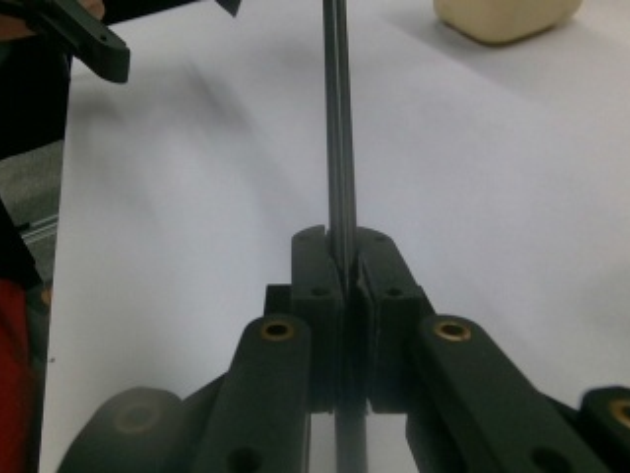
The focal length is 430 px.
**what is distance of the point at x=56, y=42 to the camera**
About 19.2 cm.

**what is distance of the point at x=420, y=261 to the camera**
About 18.4 cm.

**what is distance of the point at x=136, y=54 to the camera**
About 38.6 cm.

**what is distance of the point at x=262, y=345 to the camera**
About 6.6 cm.

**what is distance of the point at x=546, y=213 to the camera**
About 19.1 cm.

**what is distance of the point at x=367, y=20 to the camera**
About 36.1 cm.

